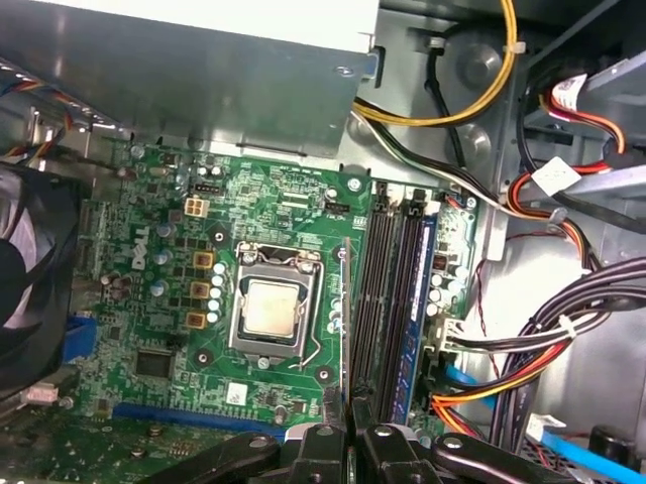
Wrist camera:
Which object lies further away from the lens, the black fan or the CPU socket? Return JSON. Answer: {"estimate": "CPU socket"}
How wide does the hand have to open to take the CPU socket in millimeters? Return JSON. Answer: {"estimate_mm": 50}
